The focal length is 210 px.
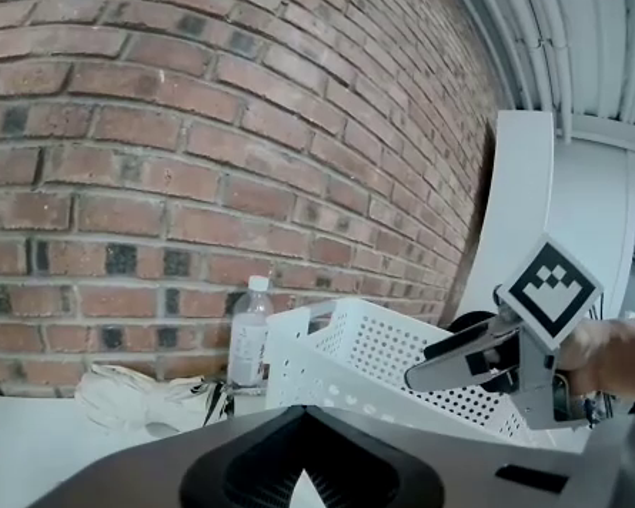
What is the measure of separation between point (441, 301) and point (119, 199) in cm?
107.0

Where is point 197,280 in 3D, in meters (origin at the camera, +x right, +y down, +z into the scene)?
(-0.177, 0.034, 0.291)

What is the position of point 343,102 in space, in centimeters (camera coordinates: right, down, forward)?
(5.1, -29.3, 38.9)

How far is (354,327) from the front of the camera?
382 millimetres

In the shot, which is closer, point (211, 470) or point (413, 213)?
point (211, 470)

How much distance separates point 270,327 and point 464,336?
0.237 metres

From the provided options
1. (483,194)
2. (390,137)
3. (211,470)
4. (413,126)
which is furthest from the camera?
(483,194)

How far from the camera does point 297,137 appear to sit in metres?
0.349

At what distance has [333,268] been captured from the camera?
0.448 m

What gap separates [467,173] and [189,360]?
42.73 inches

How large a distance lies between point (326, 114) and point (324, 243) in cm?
23.7

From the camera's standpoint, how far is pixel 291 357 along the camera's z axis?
17.0cm

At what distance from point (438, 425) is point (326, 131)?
436 millimetres

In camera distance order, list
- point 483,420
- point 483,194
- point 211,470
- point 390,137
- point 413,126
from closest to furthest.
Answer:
point 211,470 → point 483,420 → point 390,137 → point 413,126 → point 483,194

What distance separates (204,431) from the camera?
0.058 metres

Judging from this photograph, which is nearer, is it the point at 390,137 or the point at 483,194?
the point at 390,137

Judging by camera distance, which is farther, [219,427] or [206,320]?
[206,320]

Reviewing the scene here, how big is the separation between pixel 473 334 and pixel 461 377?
0.323ft

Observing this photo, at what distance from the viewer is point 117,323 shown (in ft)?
0.728

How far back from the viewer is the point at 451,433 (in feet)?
0.334

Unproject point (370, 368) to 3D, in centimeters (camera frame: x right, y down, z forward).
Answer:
(10.2, 21.0, 35.8)

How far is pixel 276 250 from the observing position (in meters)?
0.363

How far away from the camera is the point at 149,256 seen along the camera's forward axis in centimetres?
24.6
